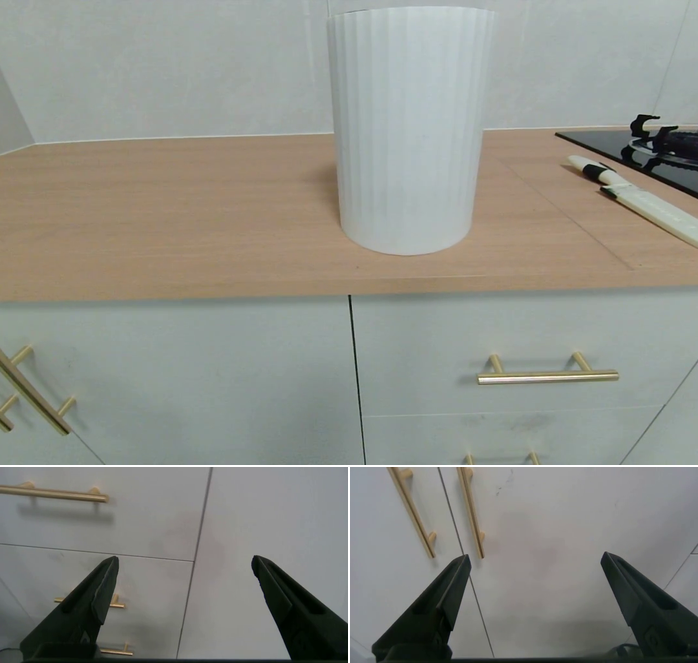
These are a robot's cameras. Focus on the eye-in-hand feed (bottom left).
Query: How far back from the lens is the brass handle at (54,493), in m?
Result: 0.227
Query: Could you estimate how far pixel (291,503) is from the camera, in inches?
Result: 10.0
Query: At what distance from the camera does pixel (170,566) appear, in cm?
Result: 33.3
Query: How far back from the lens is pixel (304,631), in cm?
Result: 7.8
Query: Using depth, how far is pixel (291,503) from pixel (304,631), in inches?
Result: 9.5
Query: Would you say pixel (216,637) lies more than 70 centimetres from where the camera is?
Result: No.
